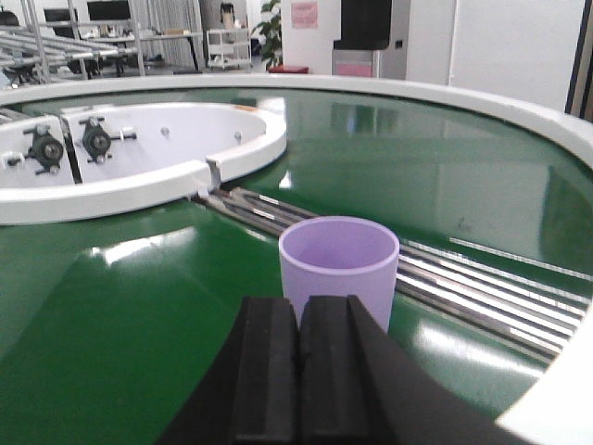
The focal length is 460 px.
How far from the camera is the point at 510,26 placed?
115.15 inches

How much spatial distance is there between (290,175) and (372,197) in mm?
156

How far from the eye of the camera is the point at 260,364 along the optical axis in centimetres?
8.9

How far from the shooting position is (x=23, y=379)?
0.333m

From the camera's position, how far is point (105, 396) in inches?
12.43

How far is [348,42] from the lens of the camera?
3.103 m

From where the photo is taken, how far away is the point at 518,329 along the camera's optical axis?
369 mm

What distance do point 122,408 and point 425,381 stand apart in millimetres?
283

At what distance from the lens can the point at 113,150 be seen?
3.508 feet

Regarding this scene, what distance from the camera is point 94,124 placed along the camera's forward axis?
3.370 ft

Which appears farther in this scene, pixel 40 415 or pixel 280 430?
pixel 40 415

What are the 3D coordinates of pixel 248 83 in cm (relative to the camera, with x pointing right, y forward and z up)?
(-15.8, 155.4, 41.5)

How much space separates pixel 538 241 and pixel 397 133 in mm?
475

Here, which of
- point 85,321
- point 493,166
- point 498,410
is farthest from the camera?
point 493,166

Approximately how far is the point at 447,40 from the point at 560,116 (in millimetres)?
2554

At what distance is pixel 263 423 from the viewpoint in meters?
0.075

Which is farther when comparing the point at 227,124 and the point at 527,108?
the point at 227,124

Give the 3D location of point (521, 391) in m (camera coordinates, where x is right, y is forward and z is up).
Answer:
(0.152, 0.309, -0.125)

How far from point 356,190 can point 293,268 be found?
0.399m

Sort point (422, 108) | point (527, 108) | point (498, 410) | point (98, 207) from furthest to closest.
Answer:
1. point (422, 108)
2. point (527, 108)
3. point (98, 207)
4. point (498, 410)

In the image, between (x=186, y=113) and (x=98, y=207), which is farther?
(x=186, y=113)

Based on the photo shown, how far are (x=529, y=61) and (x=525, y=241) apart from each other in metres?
2.900

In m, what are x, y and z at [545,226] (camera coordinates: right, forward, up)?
(0.286, 0.528, -0.024)
